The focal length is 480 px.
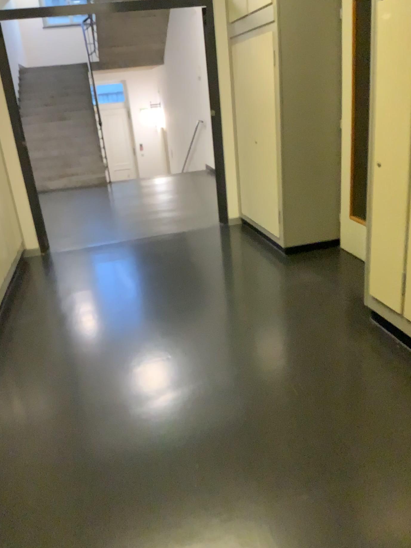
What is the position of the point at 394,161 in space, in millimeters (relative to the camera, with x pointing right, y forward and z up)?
(946, 2413, 565)

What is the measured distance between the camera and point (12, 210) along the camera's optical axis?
4.39 metres

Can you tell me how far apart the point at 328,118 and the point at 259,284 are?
1474mm

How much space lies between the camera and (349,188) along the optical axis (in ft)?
13.0

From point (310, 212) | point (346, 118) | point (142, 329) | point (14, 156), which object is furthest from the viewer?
point (14, 156)

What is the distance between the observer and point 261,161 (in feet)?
14.1

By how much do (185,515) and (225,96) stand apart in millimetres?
4127

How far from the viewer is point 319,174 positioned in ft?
13.2

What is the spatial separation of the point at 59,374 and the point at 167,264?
1.74 meters

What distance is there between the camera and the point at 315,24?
141 inches

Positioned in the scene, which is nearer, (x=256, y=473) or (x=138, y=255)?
(x=256, y=473)

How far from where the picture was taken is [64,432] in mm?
2264

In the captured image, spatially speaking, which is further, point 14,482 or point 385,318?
point 385,318

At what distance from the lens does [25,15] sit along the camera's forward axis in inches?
167

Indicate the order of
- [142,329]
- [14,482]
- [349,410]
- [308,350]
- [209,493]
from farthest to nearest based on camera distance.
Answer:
[142,329] → [308,350] → [349,410] → [14,482] → [209,493]

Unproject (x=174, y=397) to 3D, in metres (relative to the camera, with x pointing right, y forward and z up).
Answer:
(-0.16, 2.45, -0.63)

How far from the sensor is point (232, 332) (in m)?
3.04

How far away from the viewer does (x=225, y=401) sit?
7.81 ft

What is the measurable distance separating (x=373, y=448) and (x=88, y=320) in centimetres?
210

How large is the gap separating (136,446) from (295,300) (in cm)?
169

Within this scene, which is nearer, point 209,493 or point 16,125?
point 209,493

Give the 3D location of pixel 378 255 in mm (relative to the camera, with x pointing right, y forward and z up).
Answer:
(969, 2700, 103)

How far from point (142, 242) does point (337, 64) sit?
2.47 meters
